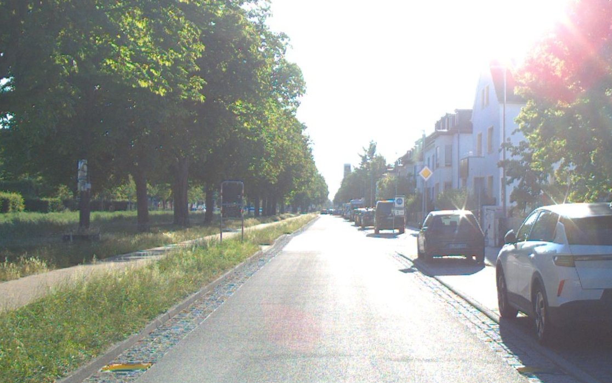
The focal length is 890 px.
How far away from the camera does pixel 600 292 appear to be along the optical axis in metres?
9.77

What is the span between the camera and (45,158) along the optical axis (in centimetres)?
3638

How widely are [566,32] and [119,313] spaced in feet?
49.9

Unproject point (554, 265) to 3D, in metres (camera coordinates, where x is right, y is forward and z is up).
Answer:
(2.88, 10.14, -0.82)

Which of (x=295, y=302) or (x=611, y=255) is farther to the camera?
(x=295, y=302)

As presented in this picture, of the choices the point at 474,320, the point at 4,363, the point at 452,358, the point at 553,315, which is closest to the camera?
the point at 4,363

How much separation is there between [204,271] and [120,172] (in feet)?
57.9

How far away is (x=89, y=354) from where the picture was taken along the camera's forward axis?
361 inches

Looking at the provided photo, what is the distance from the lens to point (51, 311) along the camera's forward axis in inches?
445

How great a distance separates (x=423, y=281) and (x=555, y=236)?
9305 mm

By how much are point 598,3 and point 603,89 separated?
2.14 m

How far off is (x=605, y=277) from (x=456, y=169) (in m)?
62.0

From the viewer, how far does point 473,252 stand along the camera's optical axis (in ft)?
83.7

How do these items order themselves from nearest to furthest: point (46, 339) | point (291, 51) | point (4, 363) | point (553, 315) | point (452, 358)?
point (4, 363) → point (46, 339) → point (452, 358) → point (553, 315) → point (291, 51)

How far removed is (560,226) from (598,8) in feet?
43.2

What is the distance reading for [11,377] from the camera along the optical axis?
7595 millimetres

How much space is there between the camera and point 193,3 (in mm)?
20218

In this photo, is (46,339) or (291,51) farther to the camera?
(291,51)

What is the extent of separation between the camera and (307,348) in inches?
398

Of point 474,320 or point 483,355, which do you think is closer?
point 483,355

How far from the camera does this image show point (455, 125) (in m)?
71.0

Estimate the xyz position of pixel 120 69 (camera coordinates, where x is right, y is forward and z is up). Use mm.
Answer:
(-4957, 24059, 3116)

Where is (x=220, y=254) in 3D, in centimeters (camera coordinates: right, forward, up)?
(-235, 2450, -167)
